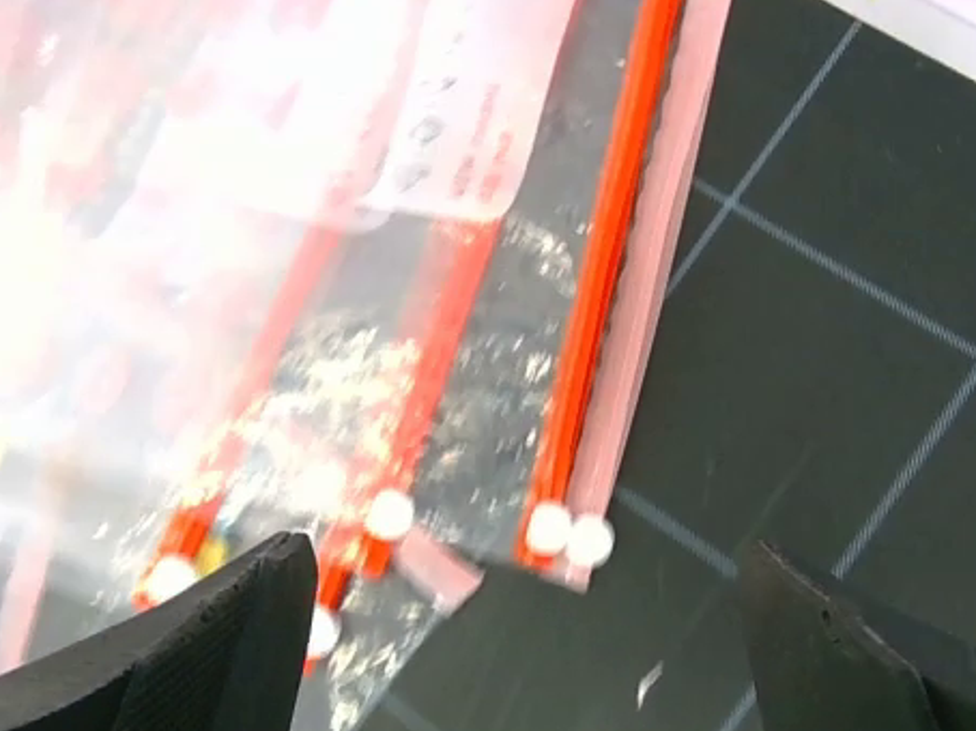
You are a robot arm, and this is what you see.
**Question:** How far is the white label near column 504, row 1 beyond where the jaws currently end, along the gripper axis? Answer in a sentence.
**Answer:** That'd be 24.5 cm.

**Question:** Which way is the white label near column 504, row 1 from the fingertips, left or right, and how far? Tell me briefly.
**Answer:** Best guess: 1.0 cm left.

